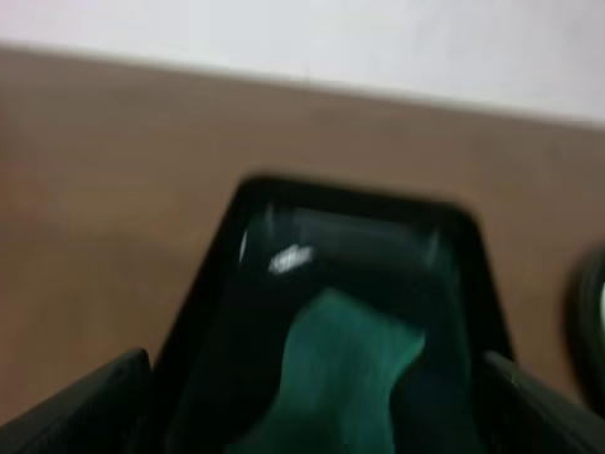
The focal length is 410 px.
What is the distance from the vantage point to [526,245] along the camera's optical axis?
0.356 m

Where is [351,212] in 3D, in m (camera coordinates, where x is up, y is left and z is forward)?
(0.012, -0.041, 0.345)

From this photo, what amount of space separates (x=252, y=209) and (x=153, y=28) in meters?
0.381

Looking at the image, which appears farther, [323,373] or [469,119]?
[469,119]

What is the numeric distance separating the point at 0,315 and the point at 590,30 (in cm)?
68.2

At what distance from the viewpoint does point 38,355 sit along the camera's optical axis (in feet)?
0.787

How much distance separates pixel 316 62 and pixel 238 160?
0.242 meters

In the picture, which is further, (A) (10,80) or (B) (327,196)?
(A) (10,80)

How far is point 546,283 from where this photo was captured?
1.059 ft

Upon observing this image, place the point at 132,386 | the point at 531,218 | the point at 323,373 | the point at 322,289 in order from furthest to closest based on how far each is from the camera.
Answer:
the point at 531,218
the point at 322,289
the point at 323,373
the point at 132,386

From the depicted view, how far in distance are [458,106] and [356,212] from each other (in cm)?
32.9

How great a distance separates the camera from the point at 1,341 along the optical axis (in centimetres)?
24.4

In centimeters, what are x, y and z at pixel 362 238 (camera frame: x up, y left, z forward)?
(-1.0, -5.0, 33.8)

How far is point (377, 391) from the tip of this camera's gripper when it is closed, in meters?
0.141

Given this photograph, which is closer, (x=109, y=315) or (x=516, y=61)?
(x=109, y=315)

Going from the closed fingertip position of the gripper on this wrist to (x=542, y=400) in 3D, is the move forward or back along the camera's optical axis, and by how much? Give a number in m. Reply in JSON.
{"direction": "back", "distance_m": 0.020}

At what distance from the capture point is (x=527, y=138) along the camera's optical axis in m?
0.520

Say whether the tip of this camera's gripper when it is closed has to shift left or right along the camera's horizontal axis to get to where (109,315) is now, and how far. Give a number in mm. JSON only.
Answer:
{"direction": "left", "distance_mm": 125}

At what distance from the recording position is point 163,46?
0.582m

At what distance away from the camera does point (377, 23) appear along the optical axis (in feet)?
1.732

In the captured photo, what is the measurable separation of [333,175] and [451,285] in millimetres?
160

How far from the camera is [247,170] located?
0.404m

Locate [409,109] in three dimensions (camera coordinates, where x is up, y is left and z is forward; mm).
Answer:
(159, -144, 548)

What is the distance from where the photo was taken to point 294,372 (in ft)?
0.735

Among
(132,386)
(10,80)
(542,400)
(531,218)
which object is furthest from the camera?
(10,80)

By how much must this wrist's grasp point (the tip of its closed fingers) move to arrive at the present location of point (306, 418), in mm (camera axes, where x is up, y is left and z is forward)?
(-63, -1, 111)

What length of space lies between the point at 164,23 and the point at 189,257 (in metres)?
0.406
